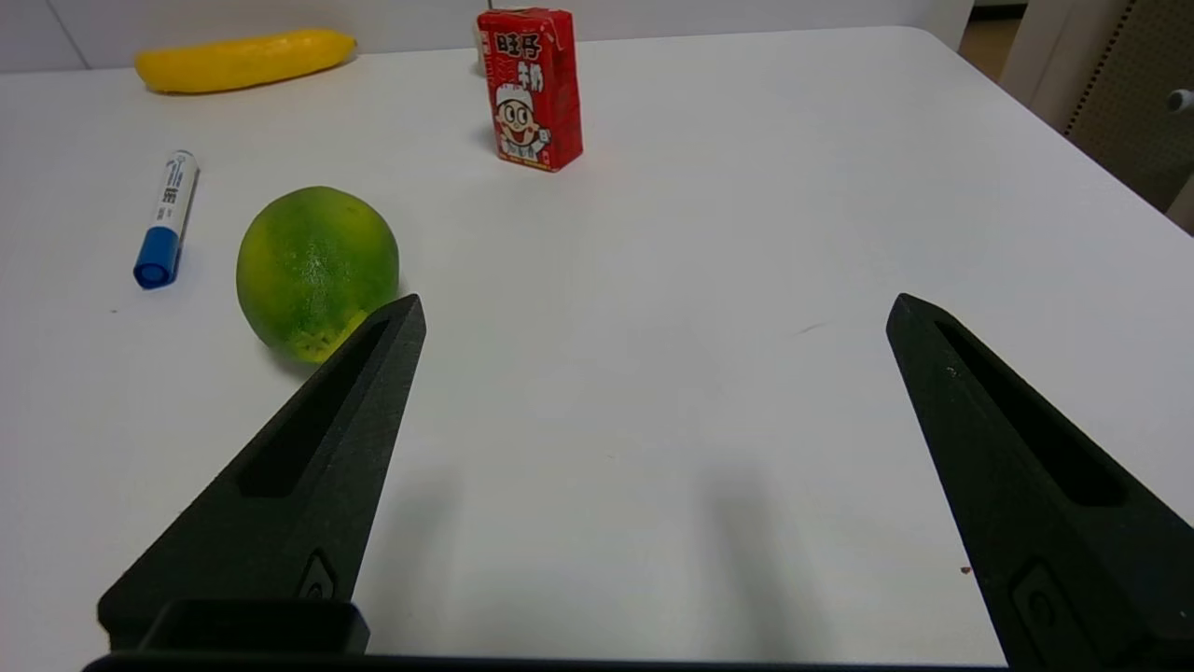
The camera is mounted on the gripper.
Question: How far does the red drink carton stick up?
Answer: Its top is 0.086 m up.

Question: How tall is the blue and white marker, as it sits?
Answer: It's 0.016 m tall.

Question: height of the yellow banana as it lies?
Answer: Its top is 0.032 m up.

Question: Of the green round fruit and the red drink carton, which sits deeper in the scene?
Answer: The red drink carton.

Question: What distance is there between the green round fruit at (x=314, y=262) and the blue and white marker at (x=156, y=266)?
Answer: I get 0.148 m.

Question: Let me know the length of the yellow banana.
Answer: Around 0.177 m, longest side.

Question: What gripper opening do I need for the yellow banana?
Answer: I'd put it at 0.038 m.

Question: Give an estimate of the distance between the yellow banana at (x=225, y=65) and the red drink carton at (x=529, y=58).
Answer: My estimate is 0.326 m.

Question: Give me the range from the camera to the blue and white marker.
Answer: Somewhere near 0.314 m.

